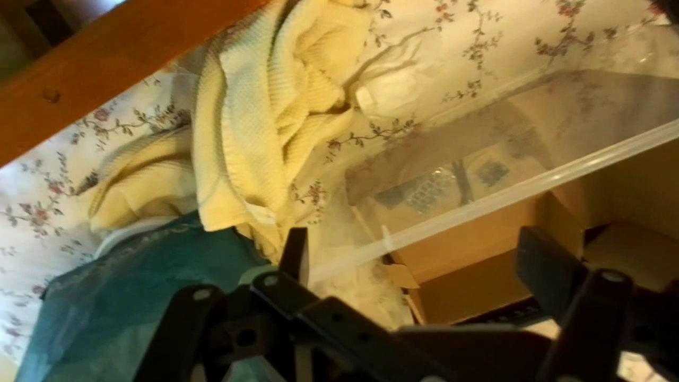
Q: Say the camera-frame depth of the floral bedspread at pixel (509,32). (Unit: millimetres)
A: Measured from the camera, the floral bedspread at pixel (509,32) is 495 millimetres away.
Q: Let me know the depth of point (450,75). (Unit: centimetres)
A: The distance from the camera to point (450,75) is 51.7 centimetres.
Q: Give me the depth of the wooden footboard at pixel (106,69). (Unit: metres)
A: Relative to the camera, the wooden footboard at pixel (106,69) sits at a depth of 0.396 metres.
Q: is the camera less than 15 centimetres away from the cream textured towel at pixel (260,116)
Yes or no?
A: No
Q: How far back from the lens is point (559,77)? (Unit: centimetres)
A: The estimated depth of point (559,77) from the camera is 51.2 centimetres.
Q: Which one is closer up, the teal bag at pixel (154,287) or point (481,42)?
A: Comparing how far the teal bag at pixel (154,287) and point (481,42) are from the camera, the nearer is the teal bag at pixel (154,287).
